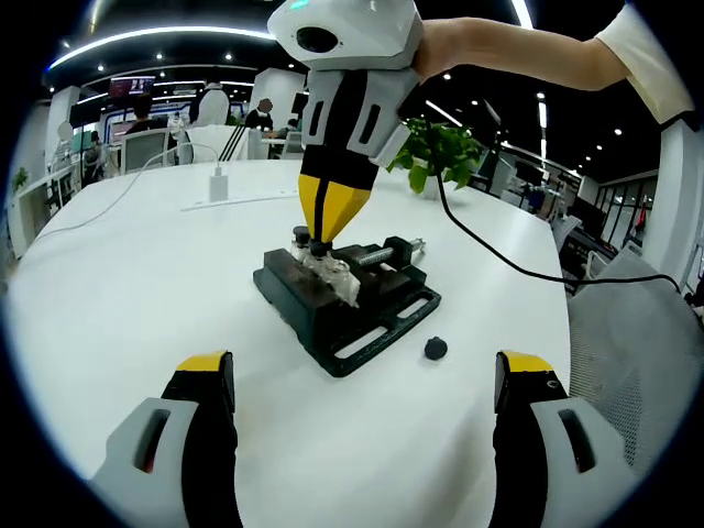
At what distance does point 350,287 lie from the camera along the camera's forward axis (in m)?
0.166

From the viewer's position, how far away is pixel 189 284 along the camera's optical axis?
183mm

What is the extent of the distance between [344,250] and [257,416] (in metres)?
0.185

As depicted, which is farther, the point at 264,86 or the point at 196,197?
the point at 264,86

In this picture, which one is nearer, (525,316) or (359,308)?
(359,308)

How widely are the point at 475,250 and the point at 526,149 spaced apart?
18.823ft

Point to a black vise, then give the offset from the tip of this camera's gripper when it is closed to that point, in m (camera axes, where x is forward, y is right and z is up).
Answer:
(369, 307), offset (0.067, 0.003, 0.018)

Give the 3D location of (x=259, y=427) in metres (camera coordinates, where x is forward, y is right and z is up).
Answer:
(0.097, -0.058, -0.097)

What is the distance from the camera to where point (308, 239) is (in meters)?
0.181

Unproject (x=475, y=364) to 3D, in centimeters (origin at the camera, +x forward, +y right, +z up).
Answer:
(16.8, 9.9, -9.3)

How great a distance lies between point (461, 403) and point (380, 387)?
0.063 metres

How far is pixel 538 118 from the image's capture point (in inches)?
124.02

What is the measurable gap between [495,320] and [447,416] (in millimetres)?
147

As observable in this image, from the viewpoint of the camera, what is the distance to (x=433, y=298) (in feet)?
0.766

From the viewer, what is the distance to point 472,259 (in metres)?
0.375

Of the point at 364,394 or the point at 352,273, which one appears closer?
the point at 364,394

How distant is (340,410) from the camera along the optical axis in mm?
120

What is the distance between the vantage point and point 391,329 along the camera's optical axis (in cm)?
18.6

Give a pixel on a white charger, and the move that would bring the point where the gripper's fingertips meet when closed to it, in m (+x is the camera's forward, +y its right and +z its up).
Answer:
(220, 185), offset (0.250, -0.265, 0.192)
